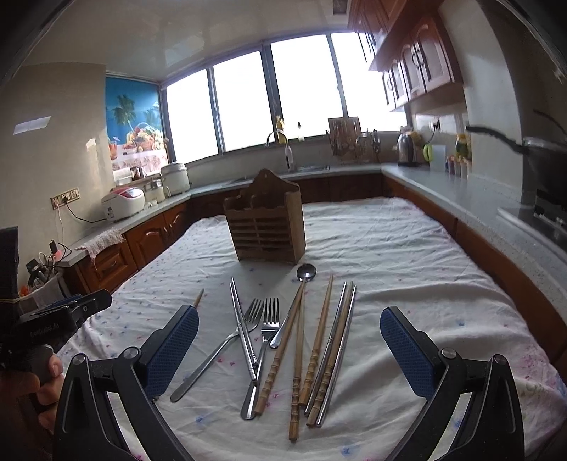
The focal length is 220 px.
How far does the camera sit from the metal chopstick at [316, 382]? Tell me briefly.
Roughly 18.5 centimetres.
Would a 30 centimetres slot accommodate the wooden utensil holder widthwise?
Yes.
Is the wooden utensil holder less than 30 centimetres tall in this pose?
Yes.
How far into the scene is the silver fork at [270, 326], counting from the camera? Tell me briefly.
Somewhere near 27.6 centimetres.
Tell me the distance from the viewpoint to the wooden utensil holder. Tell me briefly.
Depth: 41.3 centimetres.
